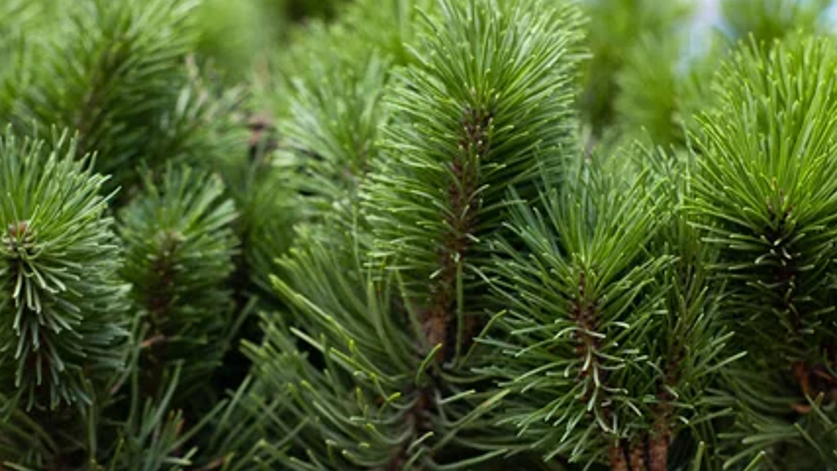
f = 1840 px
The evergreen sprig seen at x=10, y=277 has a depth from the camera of 56.0 cm.
